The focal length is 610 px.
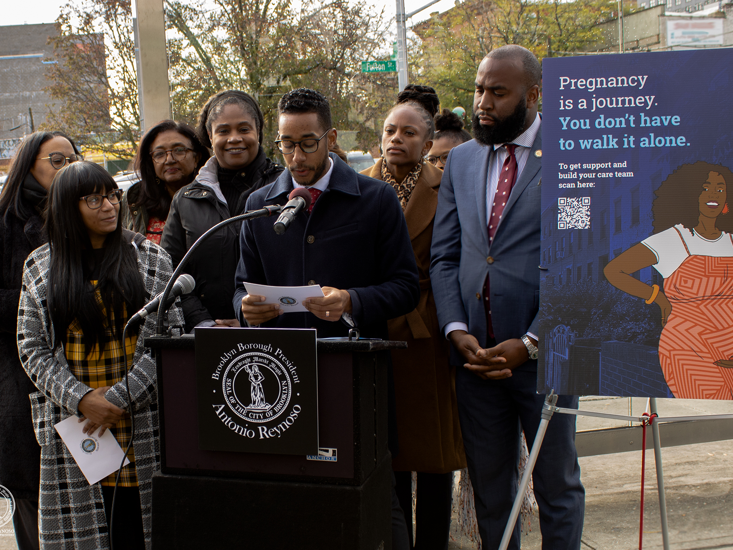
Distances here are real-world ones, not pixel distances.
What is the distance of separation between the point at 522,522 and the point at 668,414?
78.5 inches

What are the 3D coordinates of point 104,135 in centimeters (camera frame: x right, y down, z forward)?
(-522, -278, 1214)

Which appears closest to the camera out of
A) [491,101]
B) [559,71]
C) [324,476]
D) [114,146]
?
[324,476]

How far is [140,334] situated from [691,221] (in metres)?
2.02

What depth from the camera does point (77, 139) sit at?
12930mm

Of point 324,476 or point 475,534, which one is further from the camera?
point 475,534

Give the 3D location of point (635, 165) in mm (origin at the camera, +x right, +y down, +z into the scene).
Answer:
(865, -352, 1970)

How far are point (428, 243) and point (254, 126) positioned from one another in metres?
1.02

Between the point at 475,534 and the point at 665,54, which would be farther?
the point at 475,534

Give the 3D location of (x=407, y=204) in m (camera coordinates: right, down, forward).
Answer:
(0.20, -0.34, 2.92)

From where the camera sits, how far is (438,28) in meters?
10.3

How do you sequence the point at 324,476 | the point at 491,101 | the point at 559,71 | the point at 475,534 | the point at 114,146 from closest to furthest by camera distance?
1. the point at 324,476
2. the point at 559,71
3. the point at 491,101
4. the point at 475,534
5. the point at 114,146

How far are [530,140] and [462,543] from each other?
7.12 feet

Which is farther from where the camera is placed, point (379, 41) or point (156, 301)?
point (379, 41)

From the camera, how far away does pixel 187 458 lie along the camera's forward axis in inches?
68.3

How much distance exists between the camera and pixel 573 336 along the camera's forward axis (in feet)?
6.71

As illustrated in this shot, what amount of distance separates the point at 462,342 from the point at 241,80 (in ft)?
17.5

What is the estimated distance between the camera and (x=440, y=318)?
252 centimetres

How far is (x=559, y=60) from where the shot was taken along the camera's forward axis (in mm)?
2023

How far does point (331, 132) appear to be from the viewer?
94.9 inches

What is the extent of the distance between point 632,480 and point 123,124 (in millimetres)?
9179

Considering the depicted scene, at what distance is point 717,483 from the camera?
380 centimetres

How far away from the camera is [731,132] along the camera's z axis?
191 centimetres
